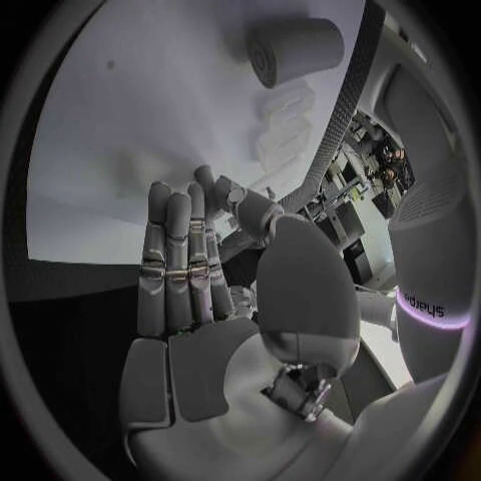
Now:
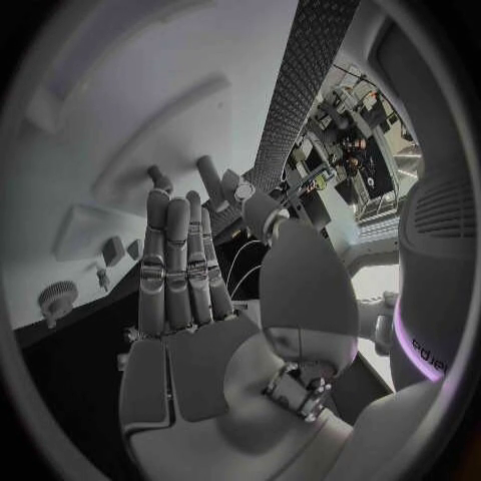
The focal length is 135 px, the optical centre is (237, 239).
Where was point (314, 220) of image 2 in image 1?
[348, 231]
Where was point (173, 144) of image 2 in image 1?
[274, 163]
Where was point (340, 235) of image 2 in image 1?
[375, 248]
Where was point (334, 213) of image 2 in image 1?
[370, 228]
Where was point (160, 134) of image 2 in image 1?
[272, 157]
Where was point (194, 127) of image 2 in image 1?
[284, 156]
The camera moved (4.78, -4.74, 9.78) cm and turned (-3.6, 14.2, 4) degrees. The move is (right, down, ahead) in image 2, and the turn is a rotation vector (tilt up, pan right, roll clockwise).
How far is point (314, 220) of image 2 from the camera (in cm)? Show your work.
In image 1: (348, 231)
Lens distortion: too large to triangulate
Depth ~ 108.1 cm
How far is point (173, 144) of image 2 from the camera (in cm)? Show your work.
In image 1: (274, 163)
Lens distortion: too large to triangulate
Depth ~ 8.1 cm
